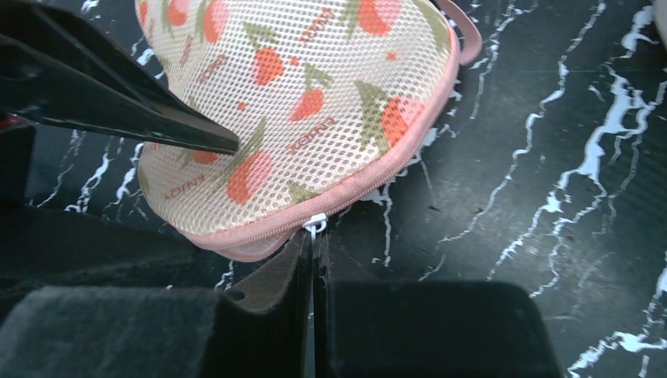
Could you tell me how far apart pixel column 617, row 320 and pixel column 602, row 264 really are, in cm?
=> Close to 3 centimeters.
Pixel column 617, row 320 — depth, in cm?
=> It's roughly 18 centimeters from the lens.
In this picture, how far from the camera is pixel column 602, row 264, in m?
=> It's about 0.19 meters away.
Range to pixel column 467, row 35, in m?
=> Roughly 0.23 meters from the viewpoint.
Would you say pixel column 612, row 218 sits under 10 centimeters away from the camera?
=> nope
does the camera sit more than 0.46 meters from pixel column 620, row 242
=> nope
